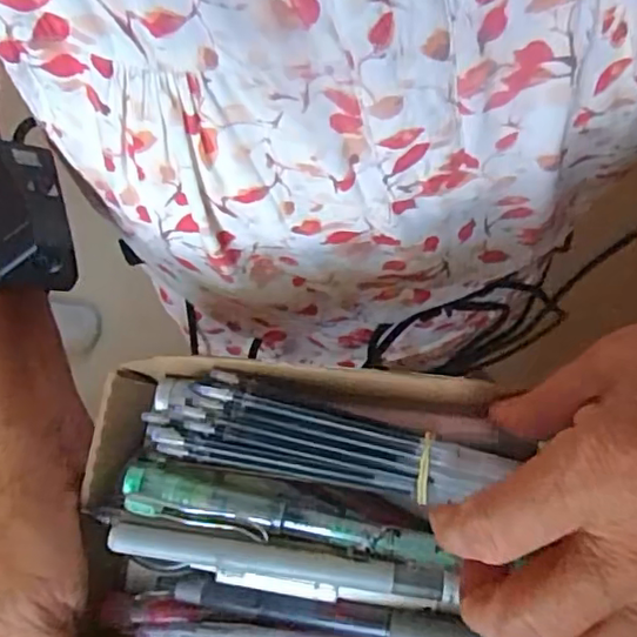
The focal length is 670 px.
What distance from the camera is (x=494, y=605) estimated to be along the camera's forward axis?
0.615 ft

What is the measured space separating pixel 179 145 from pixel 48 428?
0.400 ft

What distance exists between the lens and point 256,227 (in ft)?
0.87

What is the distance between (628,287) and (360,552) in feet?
1.72

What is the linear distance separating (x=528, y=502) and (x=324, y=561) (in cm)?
8.2

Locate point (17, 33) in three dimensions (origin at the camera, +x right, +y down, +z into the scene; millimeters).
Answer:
(-92, -87, 204)

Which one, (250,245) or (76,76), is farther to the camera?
(250,245)

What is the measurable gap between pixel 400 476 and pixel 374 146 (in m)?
0.12

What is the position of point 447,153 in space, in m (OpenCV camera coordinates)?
(0.048, -0.062, 0.251)

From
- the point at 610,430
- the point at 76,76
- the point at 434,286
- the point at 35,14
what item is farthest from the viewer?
the point at 434,286

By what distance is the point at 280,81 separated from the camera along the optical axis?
0.22 meters

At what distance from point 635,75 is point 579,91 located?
0.77 inches

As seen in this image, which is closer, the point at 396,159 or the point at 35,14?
the point at 35,14

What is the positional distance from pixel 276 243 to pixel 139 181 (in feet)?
0.20

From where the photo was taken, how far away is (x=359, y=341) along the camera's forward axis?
0.43 m

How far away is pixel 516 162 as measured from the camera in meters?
0.27

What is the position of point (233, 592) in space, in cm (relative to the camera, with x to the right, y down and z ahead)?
(-3.0, 9.7, 23.9)

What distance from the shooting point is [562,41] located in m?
0.22

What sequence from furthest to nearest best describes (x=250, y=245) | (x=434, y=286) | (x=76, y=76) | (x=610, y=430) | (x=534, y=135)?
(x=434, y=286) > (x=250, y=245) > (x=534, y=135) > (x=76, y=76) > (x=610, y=430)

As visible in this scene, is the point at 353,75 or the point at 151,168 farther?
the point at 151,168

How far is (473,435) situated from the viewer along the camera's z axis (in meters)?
0.24

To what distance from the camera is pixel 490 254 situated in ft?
1.08

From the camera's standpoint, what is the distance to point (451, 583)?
221 mm
